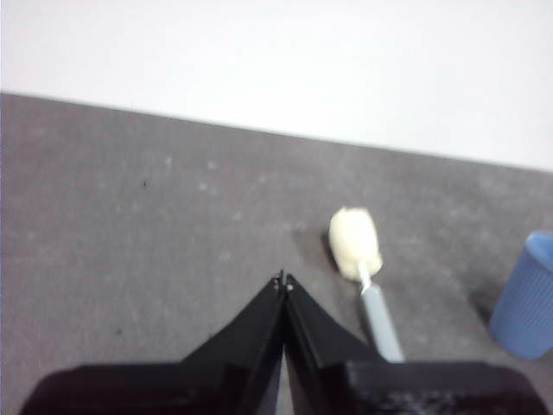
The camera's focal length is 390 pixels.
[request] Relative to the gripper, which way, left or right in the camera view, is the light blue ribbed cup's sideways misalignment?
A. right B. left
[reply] A
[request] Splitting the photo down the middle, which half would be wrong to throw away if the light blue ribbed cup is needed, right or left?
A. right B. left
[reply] A
